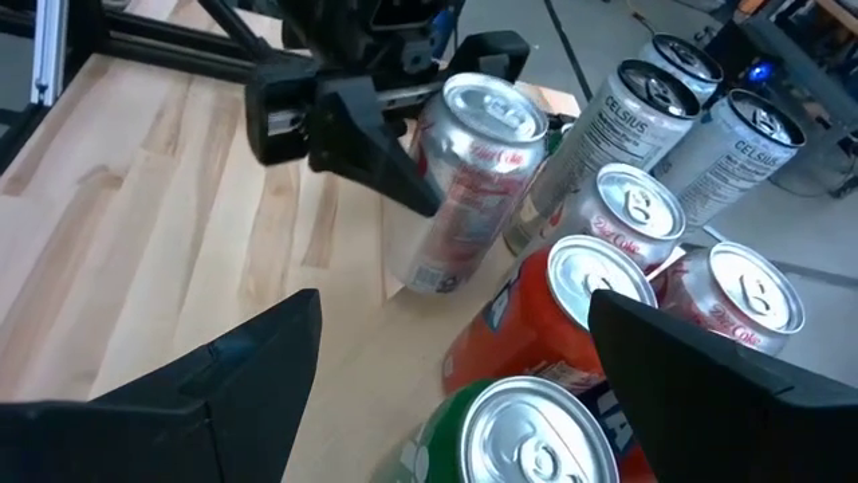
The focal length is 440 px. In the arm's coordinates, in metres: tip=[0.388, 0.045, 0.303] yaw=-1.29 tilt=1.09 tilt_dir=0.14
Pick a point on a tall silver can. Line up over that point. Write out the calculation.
Tall silver can: at (743, 141)
Going straight down, the gripper lands at: (366, 466)
Error right in the image ≈ 0.194 m
Error up in the image ≈ 0.160 m
Image right, in the arm's axes = (cos(yaw), sin(yaw)) = (cos(-1.29), sin(-1.29)) = (0.277, -0.961)
Image up, in the arm's axes = (-sin(yaw), cos(yaw)) = (0.961, 0.277)
Move = error right × image right + error up × image up = 0.194 × (0.277, -0.961) + 0.160 × (0.961, 0.277) = (0.207, -0.142) m
New position = tip + move = (0.388, 0.045) + (0.207, -0.142) = (0.595, -0.097) m
Distance to move = √(0.207² + (-0.142)²) = 0.251 m
Lined up before the move (within 0.02 m)? 0.251 ≥ 0.02, so no
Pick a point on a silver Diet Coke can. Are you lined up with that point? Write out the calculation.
Silver Diet Coke can: at (721, 289)
Going straight down, the gripper lands at: (366, 466)
Error right in the image ≈ 0.151 m
Error up in the image ≈ 0.063 m
Image right, in the arm's axes = (cos(yaw), sin(yaw)) = (cos(-1.29), sin(-1.29)) = (0.277, -0.961)
Image up, in the arm's axes = (-sin(yaw), cos(yaw)) = (0.961, 0.277)
Move = error right × image right + error up × image up = 0.151 × (0.277, -0.961) + 0.063 × (0.961, 0.277) = (0.102, -0.128) m
New position = tip + move = (0.388, 0.045) + (0.102, -0.128) = (0.490, -0.083) m
Distance to move = √(0.102² + (-0.128)²) = 0.164 m
Lined up (within 0.02 m)? 0.164 ≥ 0.02, so no
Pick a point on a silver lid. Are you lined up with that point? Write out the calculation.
Silver lid: at (534, 440)
Going straight down, the gripper lands at: (366, 466)
Error right in the image ≈ 0.035 m
Error up in the image ≈ -0.017 m, after correcting for the viewing angle (in raw pixels, the point is above the landing spot)
Image right, in the arm's axes = (cos(yaw), sin(yaw)) = (cos(-1.29), sin(-1.29)) = (0.277, -0.961)
Image up, in the arm's axes = (-sin(yaw), cos(yaw)) = (0.961, 0.277)
Move = error right × image right + error up × image up = 0.035 × (0.277, -0.961) + (-0.017) × (0.961, 0.277) = (-0.007, -0.038) m
New position = tip + move = (0.388, 0.045) + (-0.007, -0.038) = (0.381, 0.007) m
Distance to move = √((-0.007)² + (-0.038)²) = 0.039 m
Lined up (within 0.02 m)? 0.039 ≥ 0.02, so no
